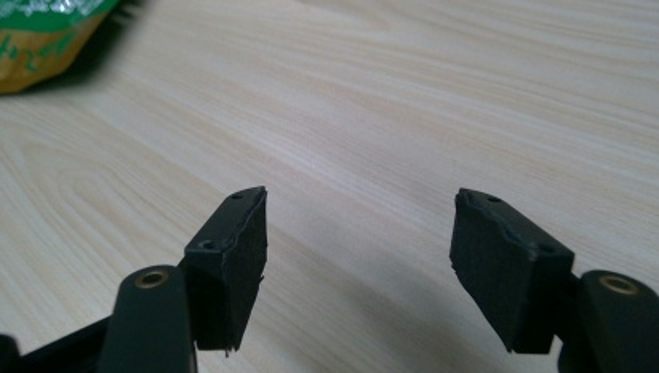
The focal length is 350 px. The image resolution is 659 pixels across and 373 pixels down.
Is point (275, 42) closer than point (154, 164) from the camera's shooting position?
No

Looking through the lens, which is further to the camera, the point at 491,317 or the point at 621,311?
the point at 491,317

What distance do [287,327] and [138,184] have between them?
4.22 inches

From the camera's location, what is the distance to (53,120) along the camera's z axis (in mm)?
210

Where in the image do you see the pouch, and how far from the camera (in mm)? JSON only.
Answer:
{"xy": [34, 34], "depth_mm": 243}

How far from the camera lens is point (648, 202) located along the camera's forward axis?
0.431ft

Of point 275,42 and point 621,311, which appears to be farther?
point 275,42

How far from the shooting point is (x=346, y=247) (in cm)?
14.2

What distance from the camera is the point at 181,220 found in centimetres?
16.1

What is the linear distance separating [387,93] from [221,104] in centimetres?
9.1

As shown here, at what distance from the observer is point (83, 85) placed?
0.222m

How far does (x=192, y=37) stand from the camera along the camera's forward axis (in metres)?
0.227

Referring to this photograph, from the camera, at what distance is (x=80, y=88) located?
22.1 cm

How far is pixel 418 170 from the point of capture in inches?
6.05

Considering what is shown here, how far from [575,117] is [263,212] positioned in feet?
0.476

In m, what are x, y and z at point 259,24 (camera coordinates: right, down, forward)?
(-0.045, -0.104, 0.222)

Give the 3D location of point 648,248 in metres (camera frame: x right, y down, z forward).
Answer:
(0.113, 0.022, 0.124)

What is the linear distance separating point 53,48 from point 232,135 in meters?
0.159
